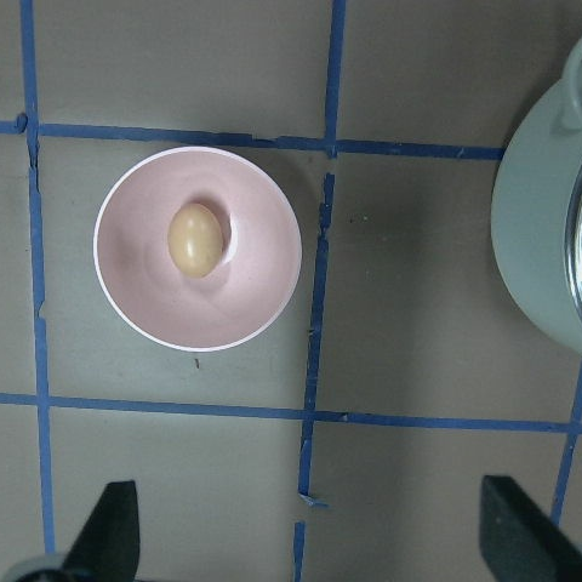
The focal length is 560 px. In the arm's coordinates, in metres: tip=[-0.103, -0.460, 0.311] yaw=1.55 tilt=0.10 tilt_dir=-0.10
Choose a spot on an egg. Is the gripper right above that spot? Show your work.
Egg: pixel (194, 237)
Spot straight below the gripper: (283, 300)
Error right in the picture ≈ -0.067 m
Error up in the picture ≈ 0.044 m
Picture right, in the arm's axes = (cos(yaw), sin(yaw)) = (cos(1.55), sin(1.55)) = (0.021, 1.000)
Picture up, in the arm's axes = (-sin(yaw), cos(yaw)) = (-1.000, 0.021)
Move = error right × picture right + error up × picture up = -0.067 × (0.021, 1.000) + 0.044 × (-1.000, 0.021) = (-0.045, -0.066) m
Goal = tip + move = (-0.103, -0.460) + (-0.045, -0.066) = (-0.148, -0.526) m
Length of the move = √((-0.045)² + (-0.066)²) = 0.080 m
Lined up (within 0.02 m)? 0.080 ≥ 0.02, so no
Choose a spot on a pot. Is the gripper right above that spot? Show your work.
Pot: pixel (569, 194)
Spot straight below the gripper: (283, 300)
Error right in the picture ≈ 0.167 m
Error up in the picture ≈ 0.074 m
Picture right, in the arm's axes = (cos(yaw), sin(yaw)) = (cos(1.55), sin(1.55)) = (0.021, 1.000)
Picture up, in the arm's axes = (-sin(yaw), cos(yaw)) = (-1.000, 0.021)
Move = error right × picture right + error up × picture up = 0.167 × (0.021, 1.000) + 0.074 × (-1.000, 0.021) = (-0.070, 0.169) m
Goal = tip + move = (-0.103, -0.460) + (-0.070, 0.169) = (-0.173, -0.291) m
Length of the move = √((-0.070)² + 0.169²) = 0.183 m
Lined up (within 0.02 m)? 0.183 ≥ 0.02, so no
